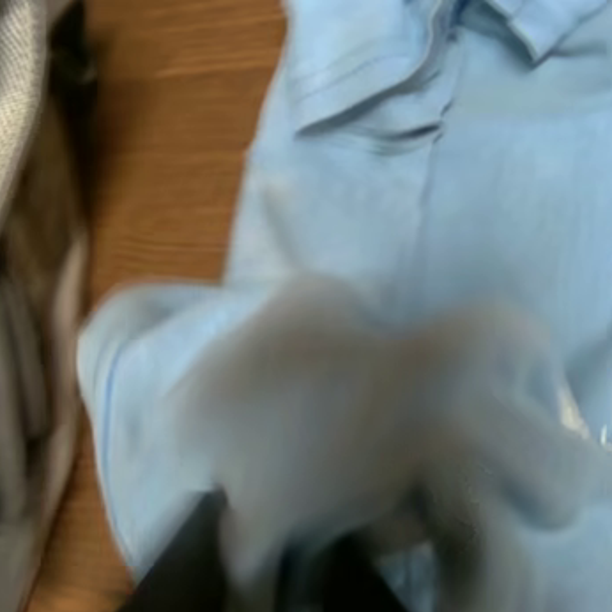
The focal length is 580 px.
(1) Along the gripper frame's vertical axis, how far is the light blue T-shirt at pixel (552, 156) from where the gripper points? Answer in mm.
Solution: 38 millimeters up
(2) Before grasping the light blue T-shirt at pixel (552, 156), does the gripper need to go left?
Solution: no
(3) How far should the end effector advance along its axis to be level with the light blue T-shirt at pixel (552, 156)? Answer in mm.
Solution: approx. 118 millimeters
